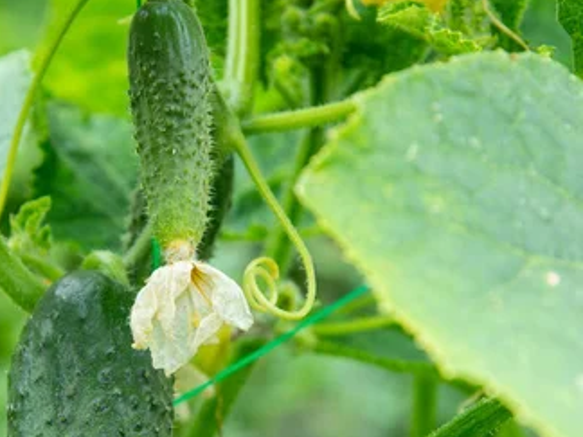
width across the curly tendril at x=269, y=267 (mm) ... 15
